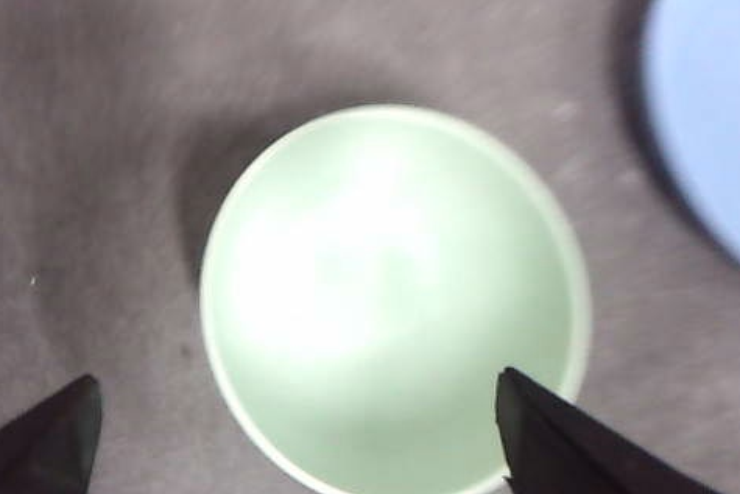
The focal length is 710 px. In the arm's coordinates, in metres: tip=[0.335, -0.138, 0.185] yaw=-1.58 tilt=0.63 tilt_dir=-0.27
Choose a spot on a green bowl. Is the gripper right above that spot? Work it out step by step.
Green bowl: pixel (391, 261)
Going straight down, the gripper lands at: (244, 396)
Error right in the picture ≈ 0.066 m
Error up in the picture ≈ 0.055 m
Picture right, in the arm's axes = (cos(yaw), sin(yaw)) = (cos(-1.58), sin(-1.58)) = (-0.009, -1.000)
Picture up, in the arm's axes = (-sin(yaw), cos(yaw)) = (1.000, -0.009)
Move = error right × picture right + error up × picture up = 0.066 × (-0.009, -1.000) + 0.055 × (1.000, -0.009) = (0.054, -0.066) m
Goal = tip + move = (0.335, -0.138) + (0.054, -0.066) = (0.389, -0.204) m
Distance to move = √(0.054² + (-0.066)²) = 0.085 m
Lined up (within 0.02 m)? 0.085 ≥ 0.02, so no
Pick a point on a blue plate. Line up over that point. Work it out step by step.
Blue plate: pixel (717, 27)
Going straight down, the gripper lands at: (244, 396)
Error right in the picture ≈ 0.235 m
Error up in the picture ≈ 0.175 m
Picture right, in the arm's axes = (cos(yaw), sin(yaw)) = (cos(-1.58), sin(-1.58)) = (-0.009, -1.000)
Picture up, in the arm's axes = (-sin(yaw), cos(yaw)) = (1.000, -0.009)
Move = error right × picture right + error up × picture up = 0.235 × (-0.009, -1.000) + 0.175 × (1.000, -0.009) = (0.173, -0.237) m
Goal = tip + move = (0.335, -0.138) + (0.173, -0.237) = (0.508, -0.375) m
Distance to move = √(0.173² + (-0.237)²) = 0.293 m
Already lined up (within 0.02 m)? 0.293 ≥ 0.02, so no
